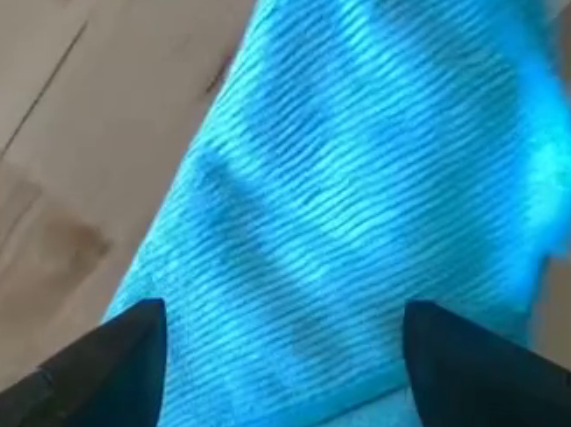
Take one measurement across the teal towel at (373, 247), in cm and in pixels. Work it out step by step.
Real size ≈ 7.9 cm
Endpoints: (185, 159), (527, 320)
Size in the image = √((527 − 185)² + (320 − 159)²) = 378 px
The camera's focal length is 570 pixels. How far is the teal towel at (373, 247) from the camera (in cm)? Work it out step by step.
Distance = focal length × real size / size in the image = 570 × 7.9 / 378 = 11.9 cm
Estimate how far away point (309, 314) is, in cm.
11.9
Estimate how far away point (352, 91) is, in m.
0.11
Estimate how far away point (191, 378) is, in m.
0.12
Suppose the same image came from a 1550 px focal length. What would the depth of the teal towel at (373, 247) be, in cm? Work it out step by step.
Distance = focal length × real size / size in the image = 1550 × 7.9 / 378 = 32.4 cm
